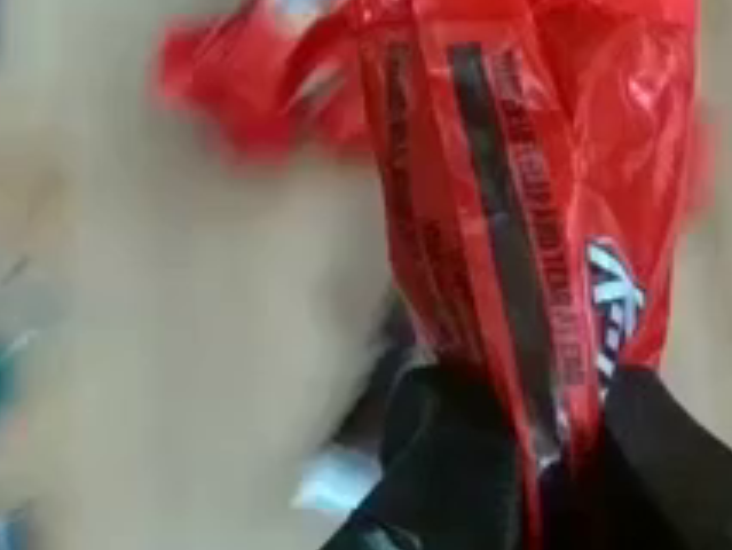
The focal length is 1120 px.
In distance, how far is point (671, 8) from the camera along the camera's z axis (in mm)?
114

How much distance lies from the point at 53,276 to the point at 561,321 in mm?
162

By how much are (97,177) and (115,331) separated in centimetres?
3.4

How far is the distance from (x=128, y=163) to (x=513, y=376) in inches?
6.50

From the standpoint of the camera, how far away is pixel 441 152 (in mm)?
100

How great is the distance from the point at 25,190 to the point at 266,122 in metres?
0.054

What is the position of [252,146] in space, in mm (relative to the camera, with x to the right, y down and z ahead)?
(-22, -26, 229)

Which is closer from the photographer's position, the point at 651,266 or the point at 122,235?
the point at 651,266

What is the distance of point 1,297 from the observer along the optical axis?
232mm

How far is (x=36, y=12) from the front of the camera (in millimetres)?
250

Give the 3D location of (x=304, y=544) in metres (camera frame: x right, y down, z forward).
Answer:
(-0.011, 0.052, 0.219)

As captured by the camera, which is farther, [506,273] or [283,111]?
[283,111]

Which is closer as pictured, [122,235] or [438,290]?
[438,290]

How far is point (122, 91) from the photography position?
0.244m

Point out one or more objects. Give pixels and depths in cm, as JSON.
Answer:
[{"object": "red-wrapped bar", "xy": [530, 118], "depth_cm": 10.3}]

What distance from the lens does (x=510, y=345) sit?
0.298ft

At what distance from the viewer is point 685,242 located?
23.3cm

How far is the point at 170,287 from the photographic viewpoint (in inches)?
9.16
